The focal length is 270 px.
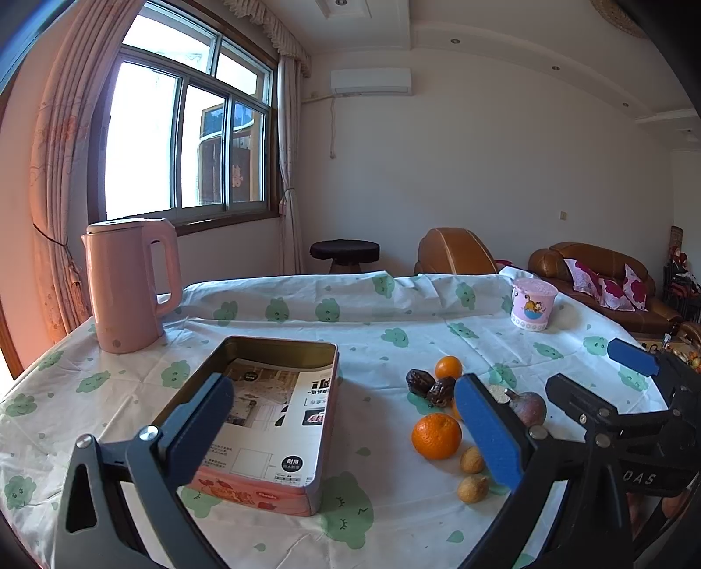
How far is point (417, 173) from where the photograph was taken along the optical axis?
229.9cm

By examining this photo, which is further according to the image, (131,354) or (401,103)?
(401,103)

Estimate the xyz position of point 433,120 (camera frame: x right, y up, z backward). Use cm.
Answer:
(87.6, 174.4, -207.2)

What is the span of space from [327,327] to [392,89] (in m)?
2.613

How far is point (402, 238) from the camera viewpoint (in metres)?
2.538

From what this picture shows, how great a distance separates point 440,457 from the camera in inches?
7.66

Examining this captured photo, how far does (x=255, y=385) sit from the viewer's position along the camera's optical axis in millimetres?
306

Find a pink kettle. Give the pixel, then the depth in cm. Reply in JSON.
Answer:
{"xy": [127, 285], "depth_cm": 33.1}

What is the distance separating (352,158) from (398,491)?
2682 mm

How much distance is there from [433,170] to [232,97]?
1896mm

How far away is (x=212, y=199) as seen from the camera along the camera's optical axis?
1.638 metres

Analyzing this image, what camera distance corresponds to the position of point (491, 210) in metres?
2.250

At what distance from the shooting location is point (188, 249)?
131.5 cm

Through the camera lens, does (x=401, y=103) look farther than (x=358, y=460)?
Yes

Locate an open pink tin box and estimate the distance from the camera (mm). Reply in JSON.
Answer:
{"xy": [281, 420], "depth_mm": 253}

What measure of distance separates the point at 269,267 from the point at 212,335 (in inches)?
77.01

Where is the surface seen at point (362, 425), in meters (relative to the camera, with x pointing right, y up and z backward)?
(0.020, -0.129, -0.253)

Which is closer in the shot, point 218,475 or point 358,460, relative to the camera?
point 218,475

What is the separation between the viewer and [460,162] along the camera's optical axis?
216.5cm
